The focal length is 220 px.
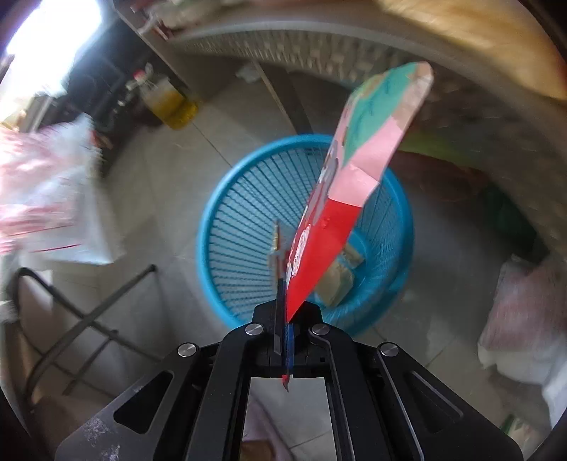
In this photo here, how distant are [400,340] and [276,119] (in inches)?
26.92

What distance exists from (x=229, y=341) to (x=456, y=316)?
0.445 metres

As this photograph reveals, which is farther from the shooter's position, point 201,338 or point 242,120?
point 242,120

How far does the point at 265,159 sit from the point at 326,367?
287mm

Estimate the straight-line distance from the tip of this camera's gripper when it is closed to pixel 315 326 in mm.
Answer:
46

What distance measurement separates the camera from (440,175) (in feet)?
1.232

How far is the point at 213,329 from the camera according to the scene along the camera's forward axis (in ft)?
1.613

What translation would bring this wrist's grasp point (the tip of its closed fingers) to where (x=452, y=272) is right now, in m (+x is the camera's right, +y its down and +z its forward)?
(0.327, 0.040, 0.210)

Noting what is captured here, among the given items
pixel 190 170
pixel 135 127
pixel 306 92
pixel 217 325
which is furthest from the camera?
pixel 135 127

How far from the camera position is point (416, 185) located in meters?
0.407

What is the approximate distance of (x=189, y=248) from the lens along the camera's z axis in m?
0.596

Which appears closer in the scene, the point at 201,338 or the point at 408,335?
the point at 408,335

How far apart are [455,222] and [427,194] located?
0.286ft

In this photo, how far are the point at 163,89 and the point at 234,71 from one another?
32.6cm

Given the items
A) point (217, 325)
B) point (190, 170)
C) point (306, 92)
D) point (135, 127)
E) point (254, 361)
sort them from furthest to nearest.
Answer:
point (135, 127)
point (190, 170)
point (306, 92)
point (217, 325)
point (254, 361)

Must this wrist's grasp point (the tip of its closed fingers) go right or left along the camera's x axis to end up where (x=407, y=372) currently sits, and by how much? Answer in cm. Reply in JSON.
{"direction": "right", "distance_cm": 3.9}

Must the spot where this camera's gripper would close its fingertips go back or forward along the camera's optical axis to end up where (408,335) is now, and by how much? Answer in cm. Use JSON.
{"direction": "forward", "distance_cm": 21.1}

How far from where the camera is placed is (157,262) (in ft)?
2.071

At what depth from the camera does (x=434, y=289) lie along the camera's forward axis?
347mm

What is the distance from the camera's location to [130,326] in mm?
609

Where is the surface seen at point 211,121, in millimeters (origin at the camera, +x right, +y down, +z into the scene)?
(-310, -455, 763)

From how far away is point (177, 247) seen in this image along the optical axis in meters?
0.614

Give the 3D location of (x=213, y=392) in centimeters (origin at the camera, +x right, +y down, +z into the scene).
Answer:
(-2.1, 4.5, 4.7)

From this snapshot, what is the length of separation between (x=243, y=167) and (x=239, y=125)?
0.507m

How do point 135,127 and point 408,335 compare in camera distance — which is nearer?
point 408,335

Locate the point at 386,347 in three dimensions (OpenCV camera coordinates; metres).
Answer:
(0.036, 0.041, 0.066)

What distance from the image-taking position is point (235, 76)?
0.786 metres
